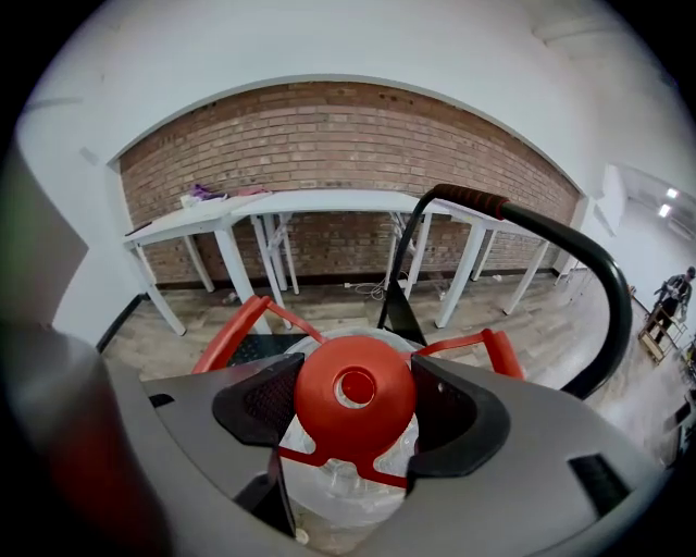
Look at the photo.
Ranking pixel (x=347, y=237) and pixel (x=282, y=353) by depth, the farther comes out as pixel (x=347, y=237).
In this image, the depth of pixel (x=400, y=273) is roughly 1395 mm.
Pixel (x=301, y=158) is at a depth of 852 mm.
Looking through the camera, pixel (x=297, y=272) is about 1303 mm away.
